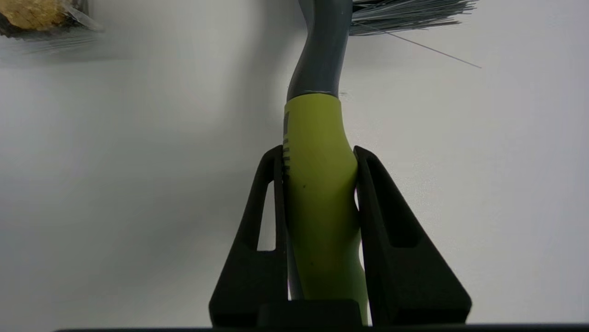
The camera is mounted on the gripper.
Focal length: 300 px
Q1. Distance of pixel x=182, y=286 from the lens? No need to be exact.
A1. Approximately 16 cm.

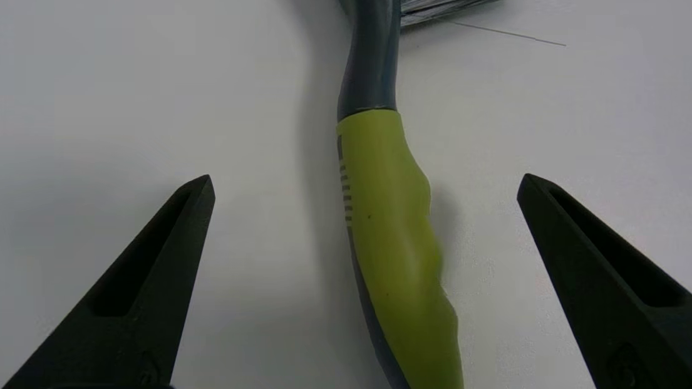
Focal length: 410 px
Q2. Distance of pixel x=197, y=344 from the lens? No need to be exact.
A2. Approximately 15 cm.

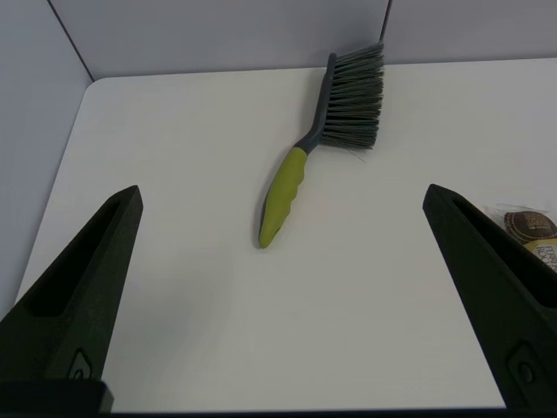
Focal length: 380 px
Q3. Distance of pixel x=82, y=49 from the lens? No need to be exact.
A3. Approximately 50 cm.

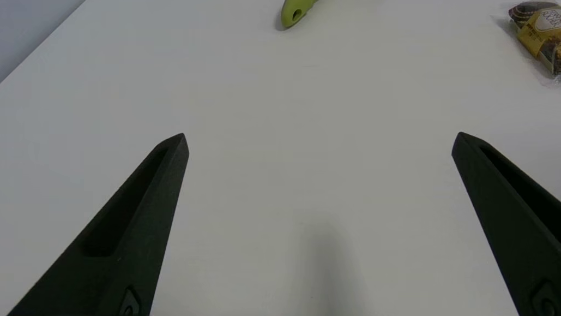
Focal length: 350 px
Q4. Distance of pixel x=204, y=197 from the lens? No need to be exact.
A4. Approximately 24 cm.

